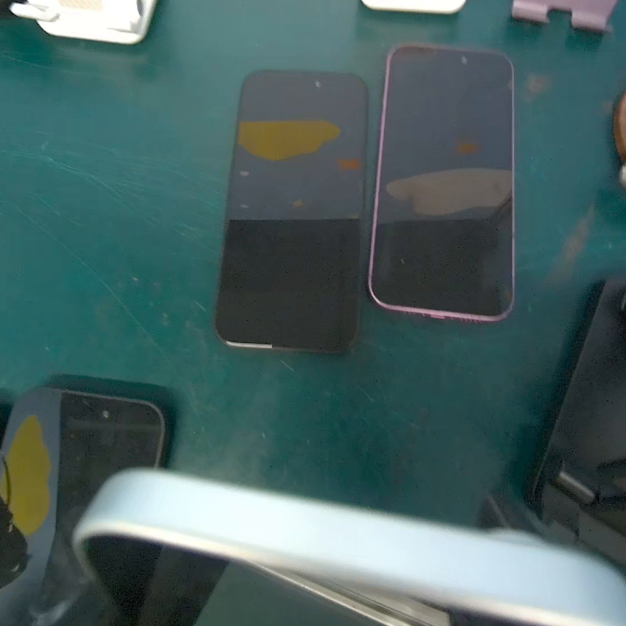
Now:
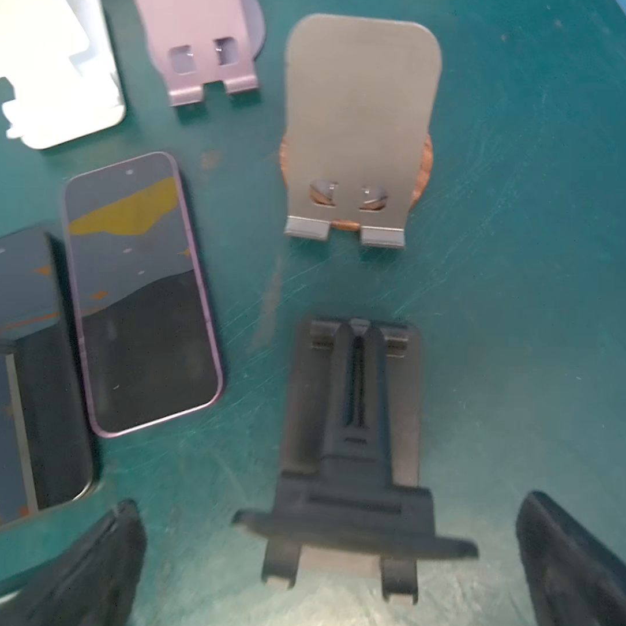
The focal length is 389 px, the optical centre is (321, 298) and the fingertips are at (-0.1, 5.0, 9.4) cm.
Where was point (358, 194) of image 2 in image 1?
out of view
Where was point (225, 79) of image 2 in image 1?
[576, 10]
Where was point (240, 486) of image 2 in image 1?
[499, 417]
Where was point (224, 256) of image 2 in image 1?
[531, 182]
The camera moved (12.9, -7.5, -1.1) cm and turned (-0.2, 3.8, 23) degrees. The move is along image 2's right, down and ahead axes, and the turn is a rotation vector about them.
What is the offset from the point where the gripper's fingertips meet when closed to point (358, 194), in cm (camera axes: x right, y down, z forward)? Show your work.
In image 1: out of view, so can't triangulate
Estimated depth ≈ 20.9 cm
Right of the camera ≈ 1.9 cm
Down from the camera ≈ -5.2 cm
From the fingertips = (right, down, depth) - fingertips = (1.9, -5.2, 20.9) - (-0.1, 5.0, 9.4) = (2.0, -10.2, 11.5) cm
If I closed now, would that point be between the fingertips? no
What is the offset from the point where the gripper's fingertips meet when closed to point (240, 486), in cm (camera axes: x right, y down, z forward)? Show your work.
In image 1: (499, 417)
Lens distortion: small
Without the rotation = (499, 417) rotated by (0.2, -3.8, -23) degrees = (500, 340)
Parallax in x = 500 - 240 = 260 px
Pixels from centre = 500 - 321 = 179 px
Depth = (focal length * move right - pixels from centre * move ahead) / parallax = (389 * 12.9 - 179 * (-1.1)) / 260 = (5018.1 - (-196.9)) / 260 = 5215 / 260 = 20.1 cm
Right of the camera ≈ -4.2 cm
Down from the camera ≈ 9.1 cm
From the fingertips = (right, down, depth) - fingertips = (-4.2, 9.1, 20.1) - (-0.1, 5.0, 9.4) = (-4.1, 4.1, 10.7) cm
If I closed now, would that point be between the fingertips? no
